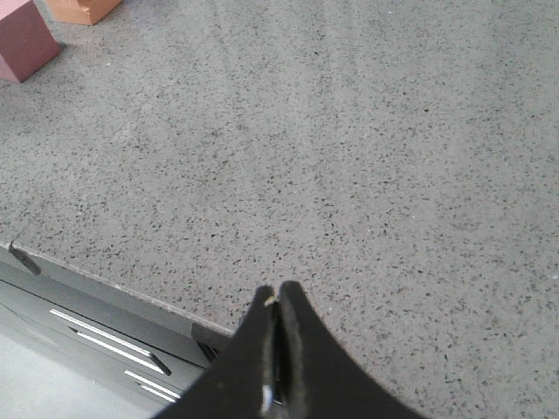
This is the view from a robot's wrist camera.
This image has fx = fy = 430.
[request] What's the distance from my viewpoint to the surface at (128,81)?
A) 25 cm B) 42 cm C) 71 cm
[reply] B)
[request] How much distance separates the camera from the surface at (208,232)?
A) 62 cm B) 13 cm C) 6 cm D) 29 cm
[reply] D)
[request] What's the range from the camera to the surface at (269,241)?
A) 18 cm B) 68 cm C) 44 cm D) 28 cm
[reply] D)
